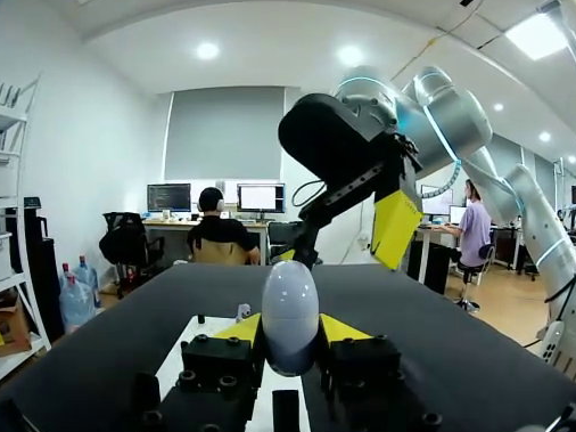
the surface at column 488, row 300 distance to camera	1.7 m
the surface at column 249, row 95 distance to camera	2.8 m
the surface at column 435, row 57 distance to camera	1.6 m
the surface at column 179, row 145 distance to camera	2.8 m
